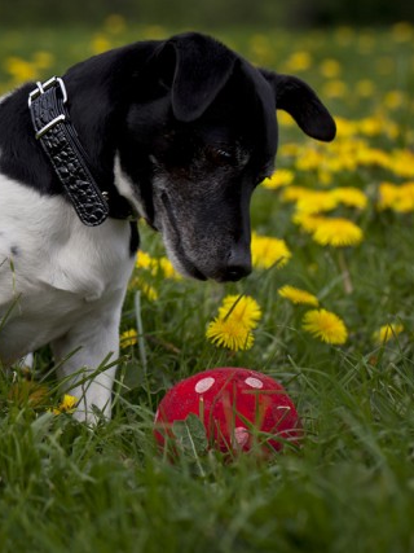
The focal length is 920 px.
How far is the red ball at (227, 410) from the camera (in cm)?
204.5
